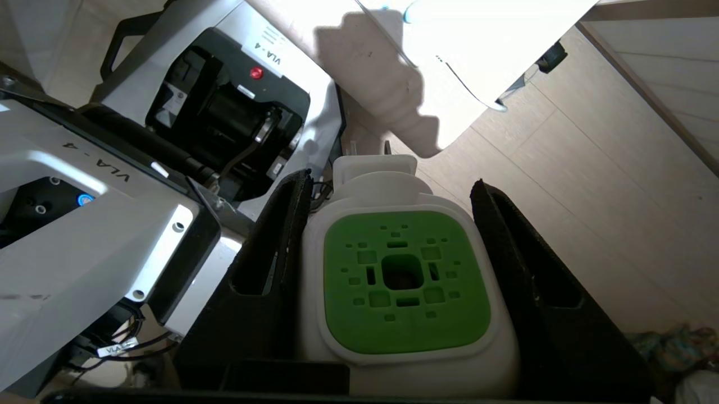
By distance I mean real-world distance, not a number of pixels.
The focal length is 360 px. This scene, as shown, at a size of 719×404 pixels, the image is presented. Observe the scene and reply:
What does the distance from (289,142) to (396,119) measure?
25.23 inches

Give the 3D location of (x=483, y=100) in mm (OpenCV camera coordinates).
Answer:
(98, -84, 294)

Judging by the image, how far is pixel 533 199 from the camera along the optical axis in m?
1.066

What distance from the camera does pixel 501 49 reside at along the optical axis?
283 millimetres

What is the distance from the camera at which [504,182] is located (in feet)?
3.459

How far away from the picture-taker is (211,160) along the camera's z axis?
85.2 cm

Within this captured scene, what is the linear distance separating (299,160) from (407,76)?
592 mm

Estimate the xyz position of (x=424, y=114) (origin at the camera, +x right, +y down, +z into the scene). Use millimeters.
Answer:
(51, -73, 297)

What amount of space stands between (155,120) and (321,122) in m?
0.375

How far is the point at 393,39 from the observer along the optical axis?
0.281 meters

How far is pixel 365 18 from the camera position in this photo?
277mm

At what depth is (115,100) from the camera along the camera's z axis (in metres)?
0.758

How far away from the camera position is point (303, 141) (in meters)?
0.834

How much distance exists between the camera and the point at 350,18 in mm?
277

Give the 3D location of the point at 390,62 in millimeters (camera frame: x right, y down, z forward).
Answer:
(22, -112, 287)
